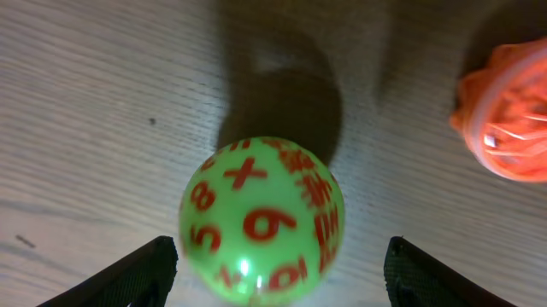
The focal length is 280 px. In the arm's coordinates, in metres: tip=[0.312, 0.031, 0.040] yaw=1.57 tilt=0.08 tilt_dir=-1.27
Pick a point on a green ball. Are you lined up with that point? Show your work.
Green ball: pixel (261, 217)
Spot straight below the gripper: (272, 251)
Gap right in the picture ≈ -0.004 m
Gap up in the picture ≈ 0.019 m
Picture right, in the arm's axes = (cos(yaw), sin(yaw)) = (cos(1.57), sin(1.57)) = (0.001, 1.000)
Picture up, in the arm's axes = (-sin(yaw), cos(yaw)) = (-1.000, 0.001)
Move = gap right × picture right + gap up × picture up = -0.004 × (0.001, 1.000) + 0.019 × (-1.000, 0.001) = (-0.019, -0.004) m
Goal = tip + move = (0.312, 0.031) + (-0.019, -0.004) = (0.293, 0.027) m
Length of the move = √((-0.019)² + (-0.004)²) = 0.019 m
Lined up (within 0.02 m)? 0.019 < 0.02, so yes
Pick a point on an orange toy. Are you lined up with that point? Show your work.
Orange toy: pixel (498, 119)
Spot straight below the gripper: (272, 251)
Gap right in the picture ≈ 0.077 m
Gap up in the picture ≈ 0.040 m
Picture right, in the arm's axes = (cos(yaw), sin(yaw)) = (cos(1.57), sin(1.57)) = (0.001, 1.000)
Picture up, in the arm's axes = (-sin(yaw), cos(yaw)) = (-1.000, 0.001)
Move = gap right × picture right + gap up × picture up = 0.077 × (0.001, 1.000) + 0.040 × (-1.000, 0.001) = (-0.040, 0.077) m
Goal = tip + move = (0.312, 0.031) + (-0.040, 0.077) = (0.272, 0.108) m
Length of the move = √((-0.040)² + 0.077²) = 0.087 m
Lined up (within 0.02 m)? 0.087 ≥ 0.02, so no
